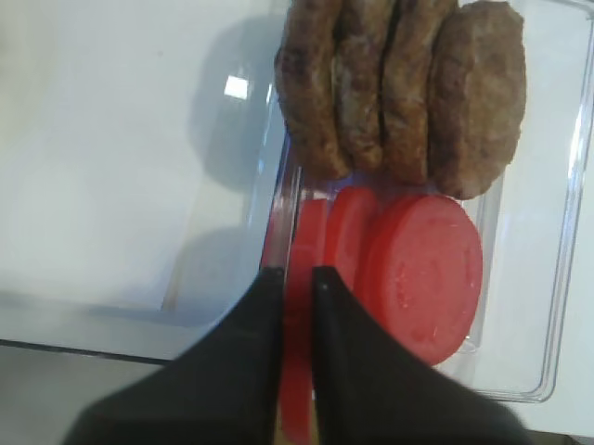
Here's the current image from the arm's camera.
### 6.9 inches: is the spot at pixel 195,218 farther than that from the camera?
yes

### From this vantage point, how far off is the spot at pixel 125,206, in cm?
21.8

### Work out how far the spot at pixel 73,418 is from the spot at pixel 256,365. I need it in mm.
190

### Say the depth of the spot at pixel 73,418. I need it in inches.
8.4

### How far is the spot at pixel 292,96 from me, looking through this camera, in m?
0.155

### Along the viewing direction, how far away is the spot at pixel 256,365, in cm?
7.1

